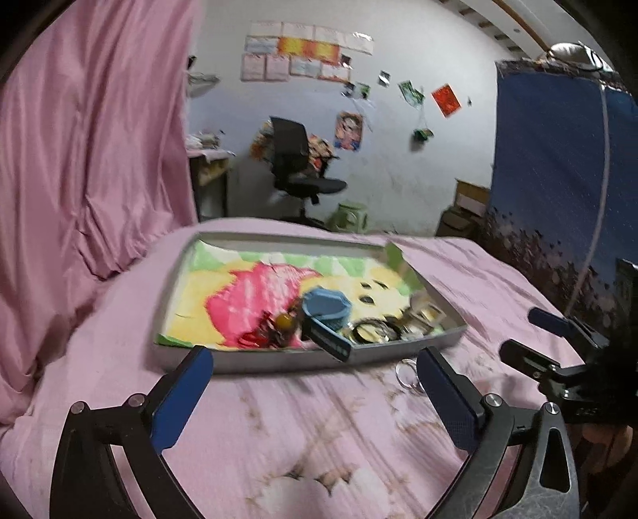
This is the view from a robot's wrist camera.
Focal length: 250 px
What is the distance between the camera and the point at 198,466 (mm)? 104
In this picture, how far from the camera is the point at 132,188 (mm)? 648
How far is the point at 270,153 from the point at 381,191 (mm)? 1113
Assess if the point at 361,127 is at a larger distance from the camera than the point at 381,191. No.
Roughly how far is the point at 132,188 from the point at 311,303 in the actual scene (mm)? 825
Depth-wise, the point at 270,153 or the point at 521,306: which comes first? point at 521,306
